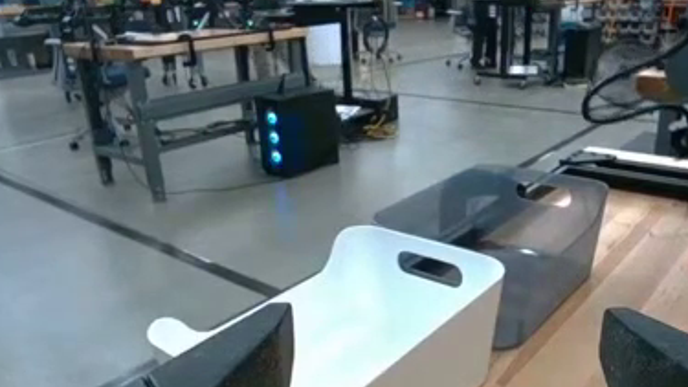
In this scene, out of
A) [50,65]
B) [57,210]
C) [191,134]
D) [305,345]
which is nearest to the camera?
[305,345]

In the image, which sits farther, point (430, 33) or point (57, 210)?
point (430, 33)

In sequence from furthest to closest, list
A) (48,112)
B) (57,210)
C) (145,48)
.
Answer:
(48,112), (57,210), (145,48)

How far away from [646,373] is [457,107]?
17.591ft

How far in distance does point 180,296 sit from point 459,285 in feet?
7.074

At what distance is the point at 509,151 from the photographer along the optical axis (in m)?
4.064

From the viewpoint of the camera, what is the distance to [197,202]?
3470mm

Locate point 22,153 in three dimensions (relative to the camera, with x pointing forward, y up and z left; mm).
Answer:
(4803, 295, 2429)

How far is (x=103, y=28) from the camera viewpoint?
146.28 inches

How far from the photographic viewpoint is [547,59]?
5818 millimetres

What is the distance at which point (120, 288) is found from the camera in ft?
8.231

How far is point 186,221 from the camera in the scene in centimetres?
319.8

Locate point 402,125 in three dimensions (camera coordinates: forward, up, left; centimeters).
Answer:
(490.0, 54.9, -49.0)

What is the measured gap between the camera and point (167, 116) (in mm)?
3425

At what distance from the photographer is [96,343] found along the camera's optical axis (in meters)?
2.114

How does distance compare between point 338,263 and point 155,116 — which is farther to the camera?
point 155,116

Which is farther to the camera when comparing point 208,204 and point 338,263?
point 208,204

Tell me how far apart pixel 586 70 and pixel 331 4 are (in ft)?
8.800

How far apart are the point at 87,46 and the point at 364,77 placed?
2.641 m

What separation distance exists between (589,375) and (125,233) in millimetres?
2978

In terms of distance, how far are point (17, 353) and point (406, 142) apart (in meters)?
2.940

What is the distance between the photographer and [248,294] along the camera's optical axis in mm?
2382

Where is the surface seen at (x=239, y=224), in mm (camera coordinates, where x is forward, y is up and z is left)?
(3120, -165, 529)
